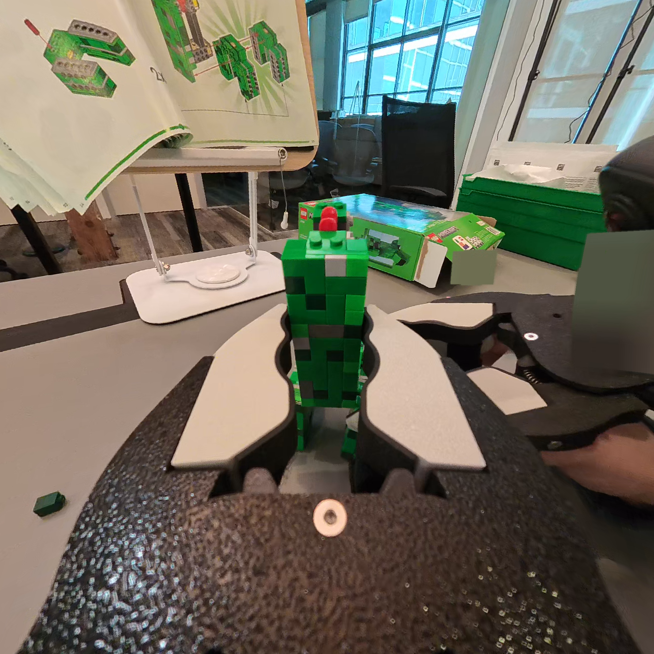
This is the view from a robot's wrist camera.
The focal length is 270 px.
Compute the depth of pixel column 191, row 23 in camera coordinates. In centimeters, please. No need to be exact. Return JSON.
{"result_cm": 28}

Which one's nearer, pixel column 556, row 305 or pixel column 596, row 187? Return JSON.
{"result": "pixel column 556, row 305"}

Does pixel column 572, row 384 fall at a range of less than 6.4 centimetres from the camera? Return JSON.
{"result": false}

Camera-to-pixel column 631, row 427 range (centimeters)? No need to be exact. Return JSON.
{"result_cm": 14}

